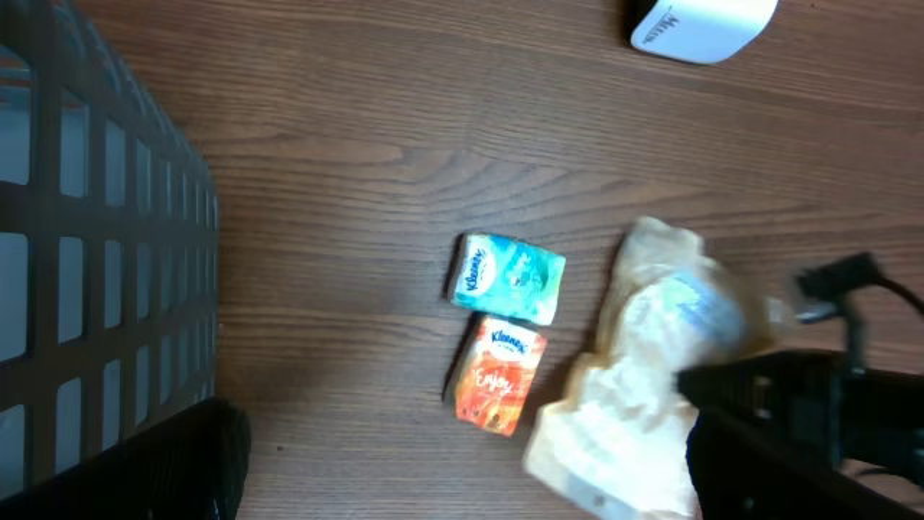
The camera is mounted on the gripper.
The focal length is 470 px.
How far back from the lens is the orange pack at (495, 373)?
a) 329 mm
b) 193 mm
a
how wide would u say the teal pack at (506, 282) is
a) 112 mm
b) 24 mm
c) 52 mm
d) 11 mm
c
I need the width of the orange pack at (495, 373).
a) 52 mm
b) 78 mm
a
